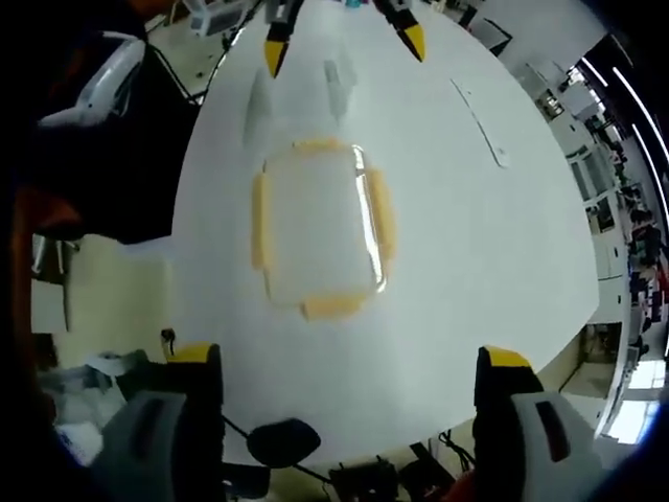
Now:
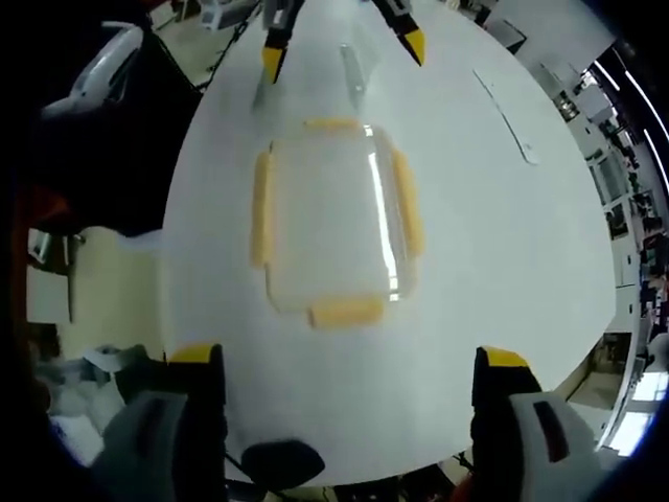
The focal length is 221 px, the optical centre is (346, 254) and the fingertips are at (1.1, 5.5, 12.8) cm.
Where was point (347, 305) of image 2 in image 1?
[335, 299]
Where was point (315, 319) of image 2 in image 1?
[307, 312]
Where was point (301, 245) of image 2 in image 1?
[295, 250]
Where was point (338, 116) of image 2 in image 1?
[322, 137]
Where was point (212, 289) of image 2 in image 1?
[216, 289]
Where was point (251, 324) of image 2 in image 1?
[251, 319]
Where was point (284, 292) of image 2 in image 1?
[281, 290]
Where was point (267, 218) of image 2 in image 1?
[264, 228]
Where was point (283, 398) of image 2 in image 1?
[282, 384]
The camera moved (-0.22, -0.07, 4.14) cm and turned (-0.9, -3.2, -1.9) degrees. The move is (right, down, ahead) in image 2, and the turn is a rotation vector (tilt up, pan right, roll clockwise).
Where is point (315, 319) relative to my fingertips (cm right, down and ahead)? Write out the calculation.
In image 1: (307, 312)
Lens distortion: small
Corrected for the turn = (307, 312) rotated by (0.9, 3.2, 1.9) degrees = (318, 307)
Shift in y = 307 - 319 = -12 px
Pixels from centre = 307 - 254 = 53 px
Depth = (focal length · move down - pixels from centre · move ahead) / shift = (221 · (-0.07) - 53 · 4.14) / (-12) = (-15.47 - 219.42) / (-12) = -234.89 / (-12) = 19.6 cm
Right of the camera ≈ -2.9 cm
Down from the camera ≈ 6.0 cm
Offset = (right, down, depth) - fingertips = (-2.9, 6.0, 19.6) - (1.1, 5.5, 12.8) = (-4.0, 0.5, 6.8) cm
Would closing now pinch that exact spot? no
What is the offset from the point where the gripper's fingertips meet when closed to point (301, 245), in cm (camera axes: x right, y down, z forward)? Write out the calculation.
In image 1: (295, 250)
Lens distortion: small
Corrected for the turn = (295, 250) rotated by (0.9, 3.2, 1.9) degrees = (308, 245)
Shift in x = 308 - 301 = 7 px, too small to triangulate
Depth by eye ≈ 20.7 cm
Right of the camera = (x - centre x) · depth / focal length = (301 - 346) · 20.7 / 221 = -4.2 cm
Down from the camera = (y - centre y) · depth / focal length = (245 - 254) · 20.7 / 221 = -0.8 cm
Offset = (right, down, depth) - fingertips = (-4.2, -0.8, 20.7) - (1.1, 5.5, 12.8) = (-5.3, -6.3, 7.9) cm
Would closing now pinch that exact spot? no
